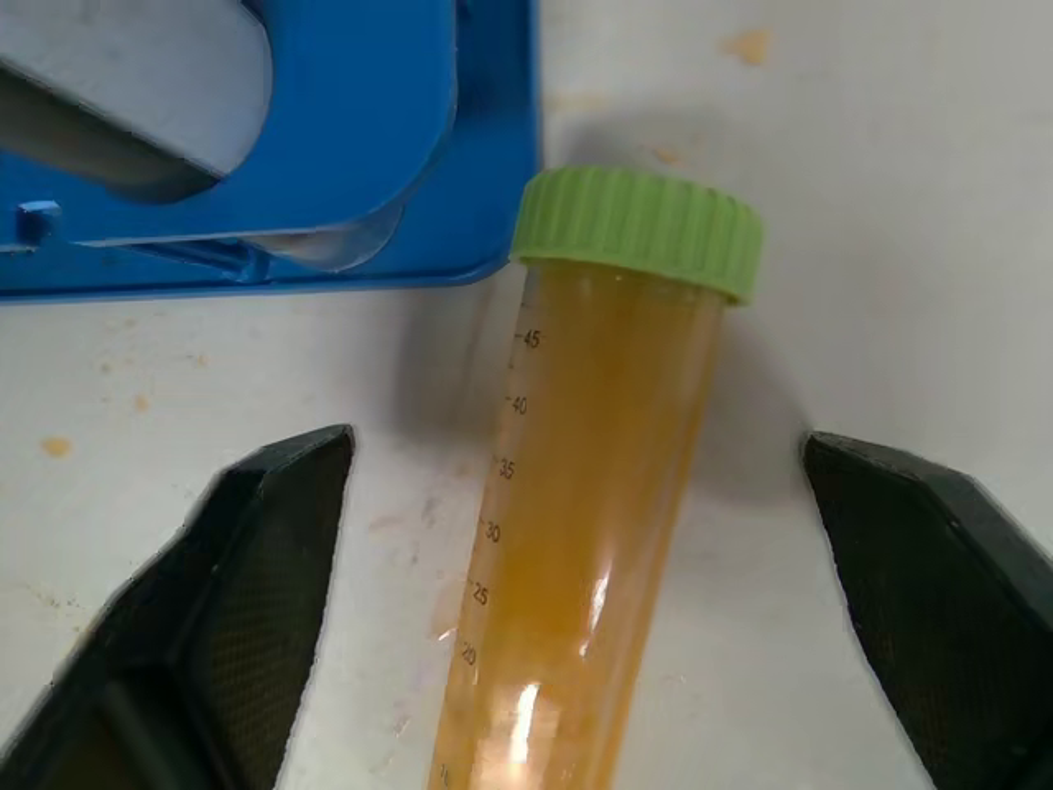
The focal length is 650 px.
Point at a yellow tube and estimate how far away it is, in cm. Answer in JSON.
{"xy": [616, 344], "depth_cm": 8.4}
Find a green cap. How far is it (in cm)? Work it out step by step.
Pixel: (675, 229)
Opposite edges: (521, 202), (758, 251)
Span in pixels = sqrt((758 - 521)**2 + (251 - 202)**2) = 242 px
Physical span ~ 3.3 cm
Depth = focal length * physical span / span in pixels = 650 * 3.3 / 242 = 8.9 cm
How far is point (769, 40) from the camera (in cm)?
10.4
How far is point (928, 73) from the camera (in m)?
0.099
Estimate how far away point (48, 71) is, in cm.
5.2
